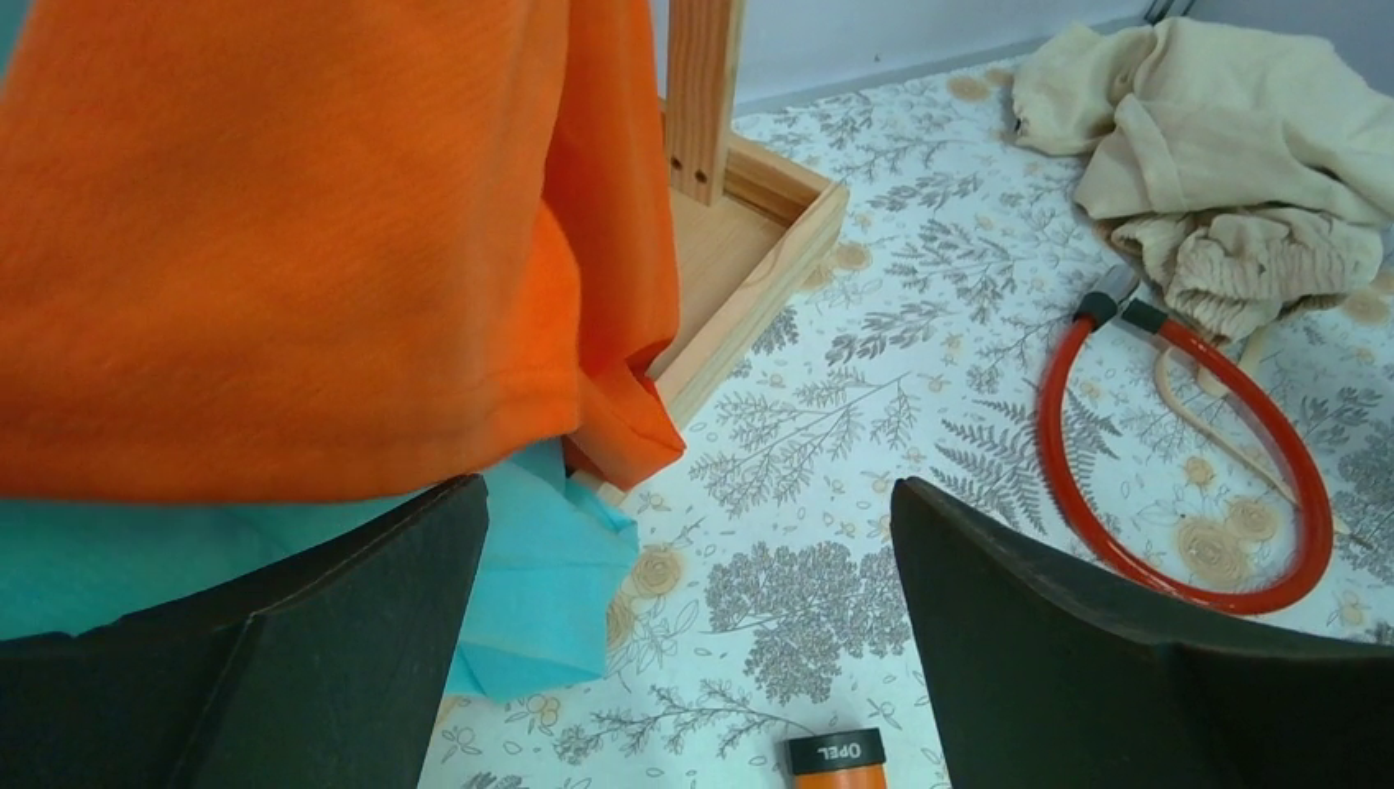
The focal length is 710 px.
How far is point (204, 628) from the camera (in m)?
0.07
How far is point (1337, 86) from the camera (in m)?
0.53
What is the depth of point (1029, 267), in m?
0.54
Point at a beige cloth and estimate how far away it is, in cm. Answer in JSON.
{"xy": [1237, 132], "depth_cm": 48.9}
